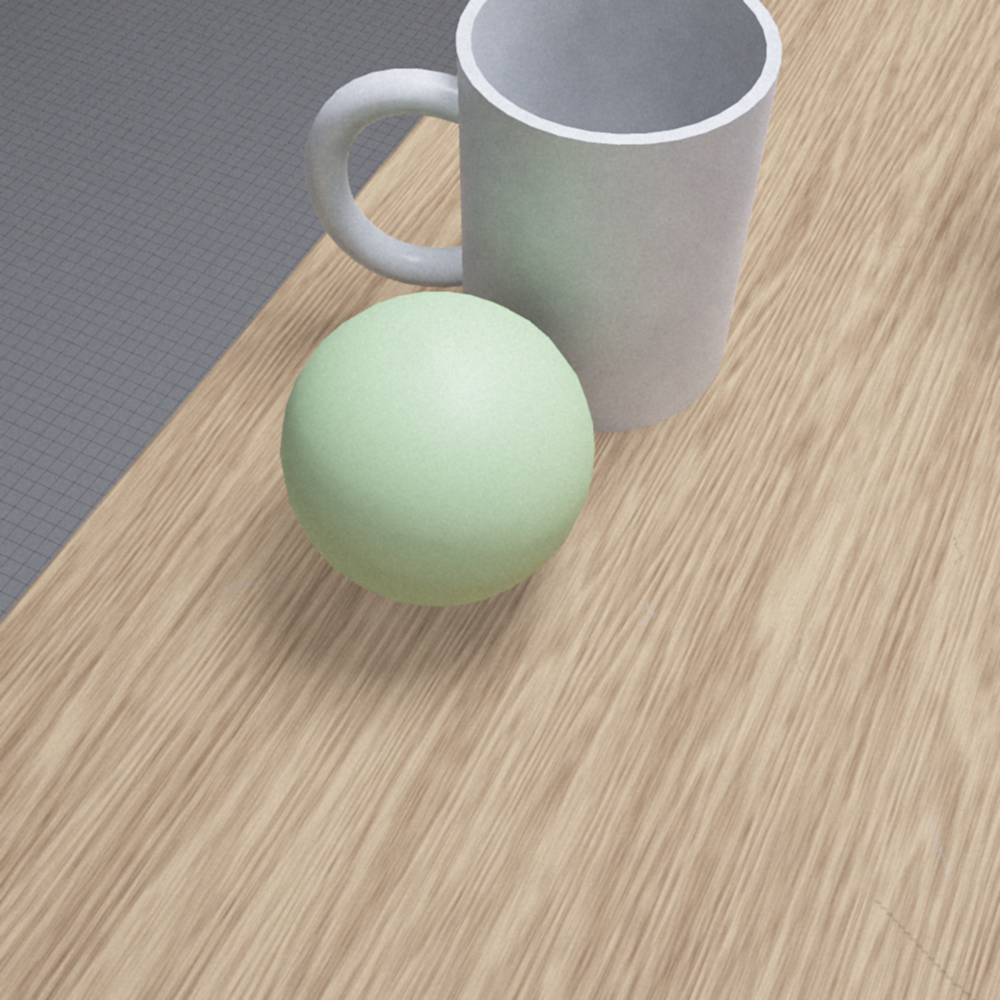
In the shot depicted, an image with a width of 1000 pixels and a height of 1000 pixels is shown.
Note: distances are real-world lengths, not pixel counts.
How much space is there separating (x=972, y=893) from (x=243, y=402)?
8.02 inches

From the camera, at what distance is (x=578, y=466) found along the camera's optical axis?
28.2 centimetres

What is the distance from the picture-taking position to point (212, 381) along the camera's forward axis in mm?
354

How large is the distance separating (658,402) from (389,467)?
0.097 metres

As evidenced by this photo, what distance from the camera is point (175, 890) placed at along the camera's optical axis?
0.273 m

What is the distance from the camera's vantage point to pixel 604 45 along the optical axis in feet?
1.084

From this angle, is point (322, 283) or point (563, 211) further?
point (322, 283)

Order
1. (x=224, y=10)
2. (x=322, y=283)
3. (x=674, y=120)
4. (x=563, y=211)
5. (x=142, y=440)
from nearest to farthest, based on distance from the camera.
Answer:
(x=563, y=211), (x=674, y=120), (x=322, y=283), (x=142, y=440), (x=224, y=10)

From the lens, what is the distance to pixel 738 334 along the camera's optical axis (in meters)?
0.364

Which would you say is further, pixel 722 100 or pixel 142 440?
pixel 142 440

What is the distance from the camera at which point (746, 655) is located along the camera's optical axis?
0.306 m

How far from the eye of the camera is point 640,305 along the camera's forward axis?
1.014 feet

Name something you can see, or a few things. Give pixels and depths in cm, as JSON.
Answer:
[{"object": "ball", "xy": [437, 449], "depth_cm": 26.4}]

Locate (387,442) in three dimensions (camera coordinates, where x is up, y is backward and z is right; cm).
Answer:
(1.1, -26.5, -2.2)

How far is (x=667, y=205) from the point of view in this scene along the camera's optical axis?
0.940ft

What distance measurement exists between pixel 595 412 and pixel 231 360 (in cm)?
9.6

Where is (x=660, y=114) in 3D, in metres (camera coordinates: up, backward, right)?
(0.095, -0.342, 0.040)

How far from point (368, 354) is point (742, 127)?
8.9cm
